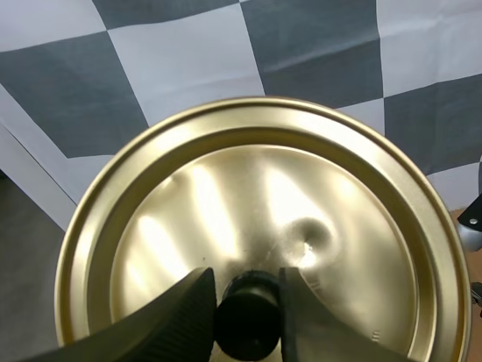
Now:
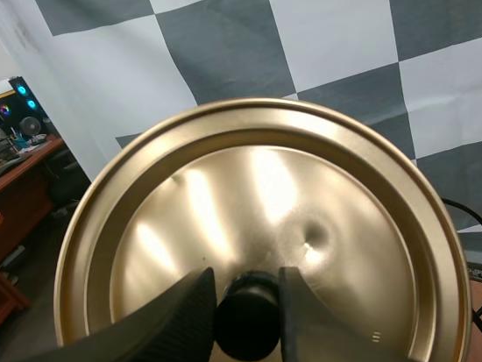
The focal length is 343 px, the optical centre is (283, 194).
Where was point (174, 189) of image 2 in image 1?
moved
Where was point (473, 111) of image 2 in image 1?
[455, 41]
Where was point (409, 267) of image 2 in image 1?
moved
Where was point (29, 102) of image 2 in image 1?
out of view
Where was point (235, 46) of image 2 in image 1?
out of view
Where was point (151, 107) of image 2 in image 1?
[24, 11]
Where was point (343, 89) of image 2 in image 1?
[301, 2]
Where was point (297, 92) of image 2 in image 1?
[241, 2]
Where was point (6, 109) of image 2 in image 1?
out of view
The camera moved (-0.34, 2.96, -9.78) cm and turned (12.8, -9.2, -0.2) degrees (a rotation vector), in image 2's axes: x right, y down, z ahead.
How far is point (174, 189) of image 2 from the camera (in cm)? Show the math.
In image 1: it moved, so can't triangulate
Depth ≈ 15.7 cm
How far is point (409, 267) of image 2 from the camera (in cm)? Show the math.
In image 1: it moved, so can't triangulate
Depth ≈ 15.1 cm
